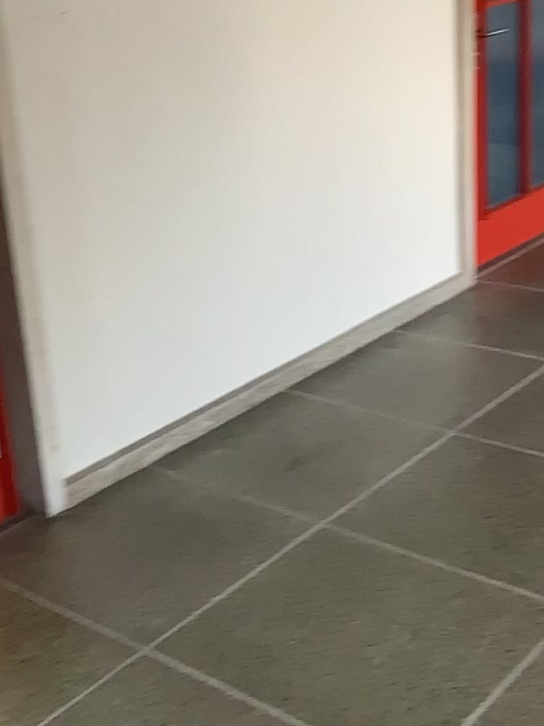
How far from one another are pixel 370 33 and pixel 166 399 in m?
1.53

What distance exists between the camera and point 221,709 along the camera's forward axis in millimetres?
2458

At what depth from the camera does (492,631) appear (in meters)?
2.68

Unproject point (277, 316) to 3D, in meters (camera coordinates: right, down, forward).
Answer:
(0.02, -0.16, 3.98)

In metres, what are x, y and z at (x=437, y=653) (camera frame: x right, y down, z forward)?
(0.35, 0.62, 2.61)

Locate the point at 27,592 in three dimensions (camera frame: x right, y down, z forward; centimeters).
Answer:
(-60, 56, 289)

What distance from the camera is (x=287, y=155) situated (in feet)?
12.7

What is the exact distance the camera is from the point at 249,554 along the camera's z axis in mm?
3032

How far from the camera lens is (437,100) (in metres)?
4.57

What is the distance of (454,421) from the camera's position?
373 centimetres

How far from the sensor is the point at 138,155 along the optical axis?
10.9 ft

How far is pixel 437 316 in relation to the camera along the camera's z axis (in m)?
4.63

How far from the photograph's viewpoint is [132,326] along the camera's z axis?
11.3ft
